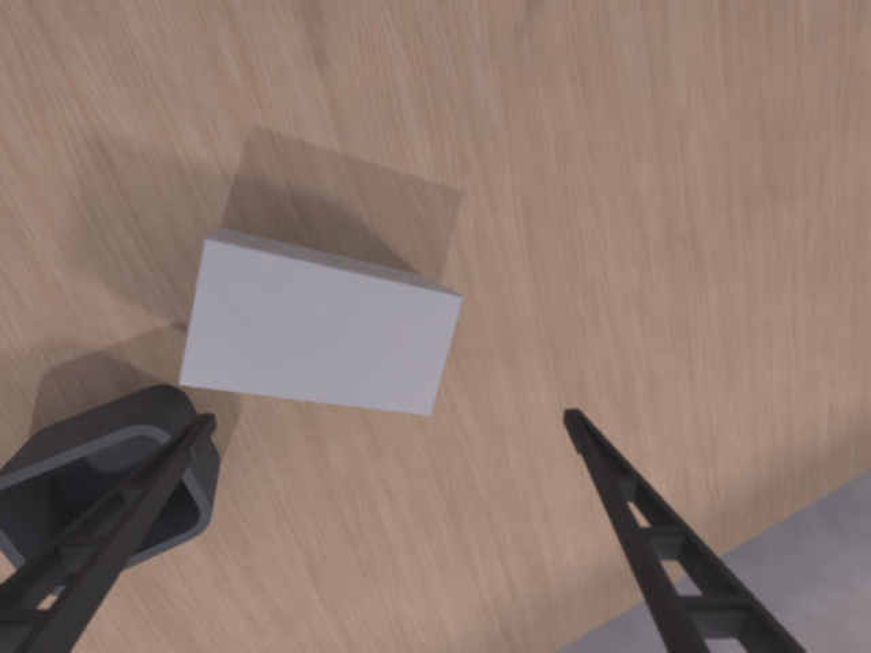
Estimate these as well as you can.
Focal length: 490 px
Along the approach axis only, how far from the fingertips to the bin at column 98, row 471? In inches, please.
About 4.8 in.
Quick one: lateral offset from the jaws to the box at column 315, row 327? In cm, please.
Left by 4.4 cm.
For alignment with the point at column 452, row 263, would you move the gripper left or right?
Right.
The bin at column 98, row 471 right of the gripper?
No.
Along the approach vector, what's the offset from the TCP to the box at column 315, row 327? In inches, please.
About 4.1 in.
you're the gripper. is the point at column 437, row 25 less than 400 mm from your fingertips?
Yes.
